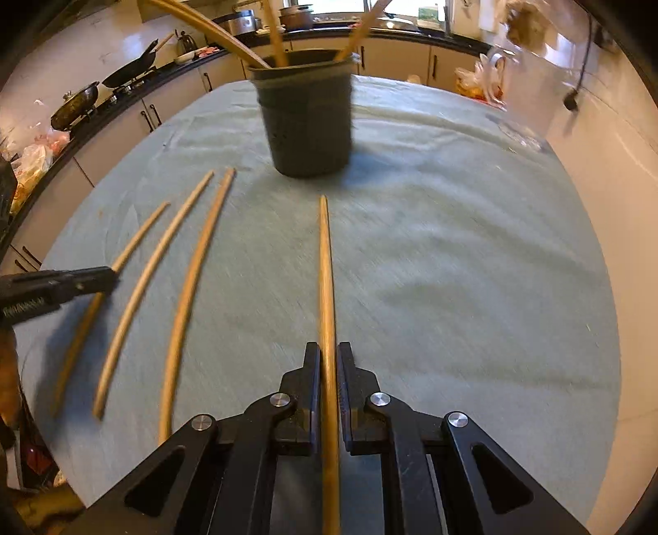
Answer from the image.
Operator: How far is the spot at pixel x=146, y=117 from me, looking through this camera (centimetres)? Format: JSON
Robot: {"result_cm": 69.7}
Operator: Could you work out the distance between the dark utensil holder @ x=309, y=124 and the spot at pixel x=114, y=322 (centimetres)? Format: JSON
Robot: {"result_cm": 21.1}
Operator: Find the depth of the dark utensil holder @ x=309, y=124. (Unit: centimetres) Format: JSON
Robot: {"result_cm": 15.3}
Operator: How far apart, point to point, are the spot at pixel x=135, y=124 and the spot at pixel x=130, y=237 (centimetres)? Format: JSON
Robot: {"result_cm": 97.9}
Operator: Is the spot at pixel x=130, y=237 nearer the camera than the spot at pixel x=161, y=364, or is it the reverse? Format: JSON
Robot: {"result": "spot at pixel x=161, y=364"}
Operator: distance camera the spot at pixel x=255, y=334
(Unit: centimetres) Format: JSON
Robot: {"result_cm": 13.7}
Operator: Distance from the spot at pixel x=146, y=117 to the spot at pixel x=255, y=334 (centimetres)? Format: JSON
Robot: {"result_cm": 117.6}
